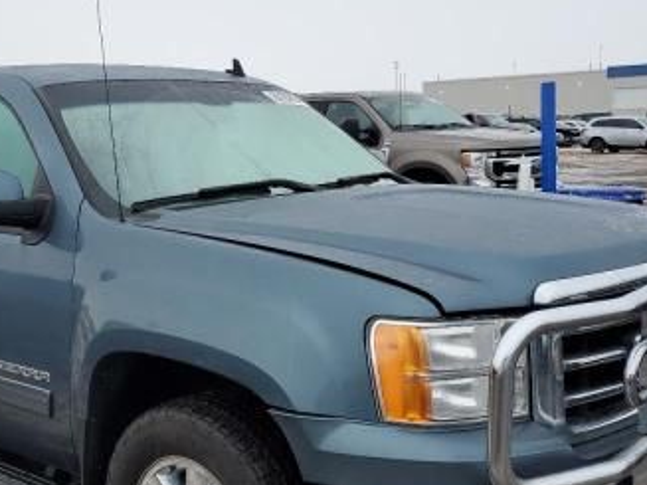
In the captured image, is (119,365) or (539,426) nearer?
(539,426)

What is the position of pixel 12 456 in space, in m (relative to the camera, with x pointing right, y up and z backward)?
(-1.23, -0.84, -3.98)

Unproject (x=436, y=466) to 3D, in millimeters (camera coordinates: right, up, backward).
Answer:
(271, -537, -2500)

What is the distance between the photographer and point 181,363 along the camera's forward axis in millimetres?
3033

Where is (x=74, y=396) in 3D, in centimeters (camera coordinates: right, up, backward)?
(-80, -49, -327)

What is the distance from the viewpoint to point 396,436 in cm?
254

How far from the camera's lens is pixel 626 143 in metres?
41.3

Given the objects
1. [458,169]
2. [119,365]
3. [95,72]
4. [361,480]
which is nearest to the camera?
[361,480]

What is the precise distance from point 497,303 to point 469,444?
353 mm

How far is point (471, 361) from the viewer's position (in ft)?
8.39

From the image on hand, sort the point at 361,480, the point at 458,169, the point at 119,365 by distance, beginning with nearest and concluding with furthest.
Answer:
1. the point at 361,480
2. the point at 119,365
3. the point at 458,169

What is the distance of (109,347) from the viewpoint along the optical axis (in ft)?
10.2

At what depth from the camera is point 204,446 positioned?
9.34 feet

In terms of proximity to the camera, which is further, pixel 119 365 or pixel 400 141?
pixel 400 141

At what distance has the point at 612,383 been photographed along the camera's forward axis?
280 centimetres

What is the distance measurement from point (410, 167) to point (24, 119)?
8.50 metres

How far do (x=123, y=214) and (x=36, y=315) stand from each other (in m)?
0.46

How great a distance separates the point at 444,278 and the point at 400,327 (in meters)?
0.19

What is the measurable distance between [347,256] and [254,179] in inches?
41.6

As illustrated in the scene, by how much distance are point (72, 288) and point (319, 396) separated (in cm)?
105

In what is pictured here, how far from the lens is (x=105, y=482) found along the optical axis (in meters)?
3.30

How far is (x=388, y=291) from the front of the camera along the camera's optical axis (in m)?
2.61

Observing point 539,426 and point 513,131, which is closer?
point 539,426
